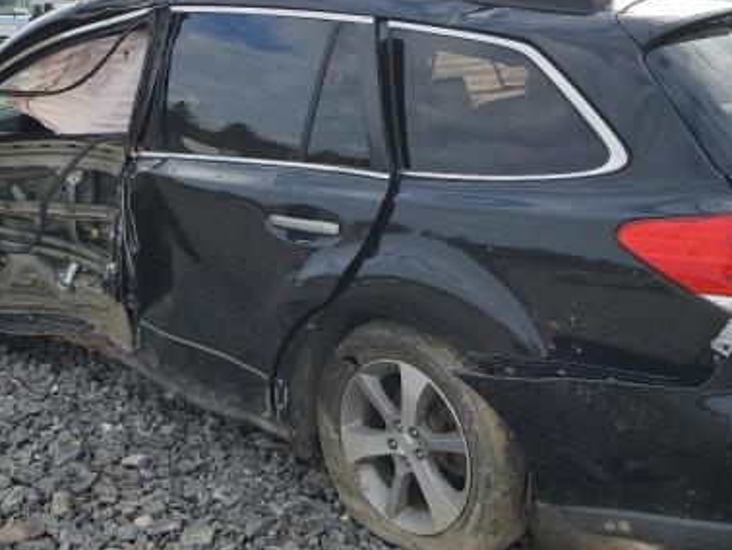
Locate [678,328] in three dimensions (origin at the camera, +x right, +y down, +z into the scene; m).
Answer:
(0.75, 0.13, 2.39)

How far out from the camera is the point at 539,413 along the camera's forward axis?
8.59 ft

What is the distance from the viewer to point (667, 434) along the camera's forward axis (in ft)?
8.05

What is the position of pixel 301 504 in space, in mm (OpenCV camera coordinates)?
(-221, 784, 3399)

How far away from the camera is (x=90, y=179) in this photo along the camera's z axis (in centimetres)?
400

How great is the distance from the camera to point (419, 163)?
9.38ft

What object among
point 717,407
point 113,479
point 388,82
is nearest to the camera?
point 717,407

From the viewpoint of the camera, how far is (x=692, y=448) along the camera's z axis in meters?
2.43

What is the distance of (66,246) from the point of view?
13.5 feet

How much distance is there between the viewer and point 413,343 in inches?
112

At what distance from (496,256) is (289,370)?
930 millimetres

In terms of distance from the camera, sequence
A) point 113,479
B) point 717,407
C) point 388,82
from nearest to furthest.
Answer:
point 717,407
point 388,82
point 113,479

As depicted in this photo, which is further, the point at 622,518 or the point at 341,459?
the point at 341,459

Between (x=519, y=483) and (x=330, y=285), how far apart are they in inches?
31.3

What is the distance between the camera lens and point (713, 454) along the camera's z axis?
7.92 feet

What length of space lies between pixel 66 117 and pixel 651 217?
262cm

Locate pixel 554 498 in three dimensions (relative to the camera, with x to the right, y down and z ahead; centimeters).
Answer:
(51, 60, 268)

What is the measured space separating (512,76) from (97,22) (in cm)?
183

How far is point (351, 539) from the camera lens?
10.5 feet

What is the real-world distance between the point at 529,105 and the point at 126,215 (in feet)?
5.37

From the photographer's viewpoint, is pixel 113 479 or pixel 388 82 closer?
pixel 388 82

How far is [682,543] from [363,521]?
1072 millimetres

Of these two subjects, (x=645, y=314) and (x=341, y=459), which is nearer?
(x=645, y=314)
